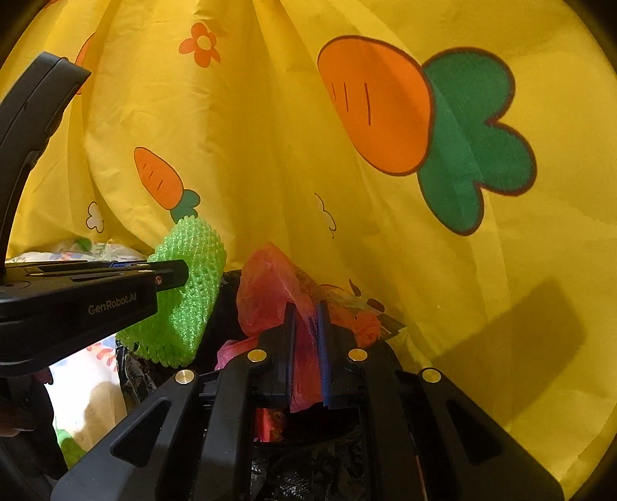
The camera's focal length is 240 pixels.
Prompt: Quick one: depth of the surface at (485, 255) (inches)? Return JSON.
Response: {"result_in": 2.8}

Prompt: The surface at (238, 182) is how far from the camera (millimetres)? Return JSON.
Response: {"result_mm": 335}

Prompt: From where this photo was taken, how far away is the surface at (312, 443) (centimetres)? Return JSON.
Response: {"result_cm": 10.2}

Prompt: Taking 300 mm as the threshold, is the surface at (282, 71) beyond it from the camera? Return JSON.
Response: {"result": false}

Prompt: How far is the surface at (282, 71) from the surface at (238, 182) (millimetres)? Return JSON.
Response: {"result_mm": 176}

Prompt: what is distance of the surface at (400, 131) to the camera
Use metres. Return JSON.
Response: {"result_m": 0.086}

